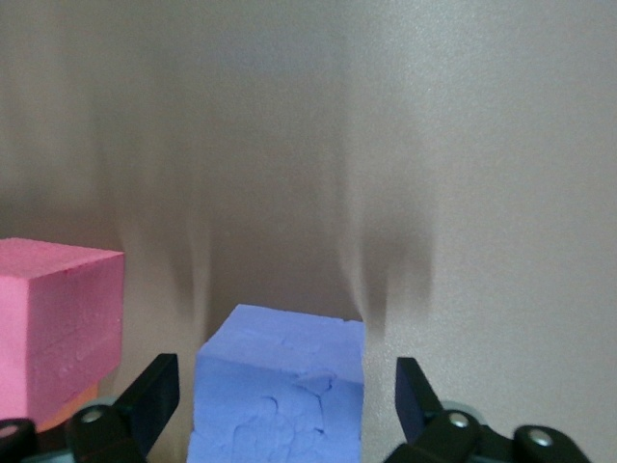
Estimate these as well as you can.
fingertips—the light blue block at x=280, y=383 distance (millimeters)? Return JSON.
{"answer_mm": 47}
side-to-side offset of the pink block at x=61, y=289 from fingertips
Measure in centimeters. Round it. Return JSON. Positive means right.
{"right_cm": -9}
